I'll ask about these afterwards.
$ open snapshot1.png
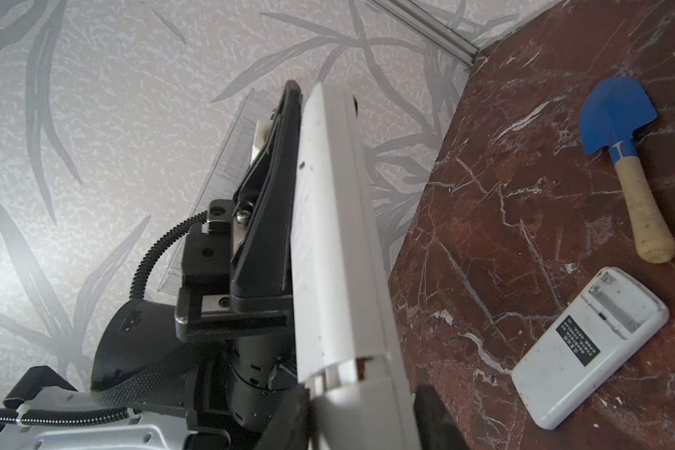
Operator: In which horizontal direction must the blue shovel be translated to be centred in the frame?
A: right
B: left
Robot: B: left
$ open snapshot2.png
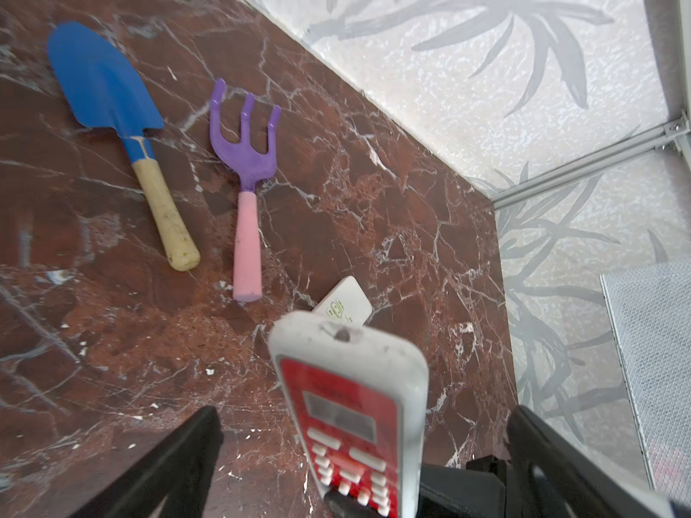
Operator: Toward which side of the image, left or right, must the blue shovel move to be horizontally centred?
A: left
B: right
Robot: B: right
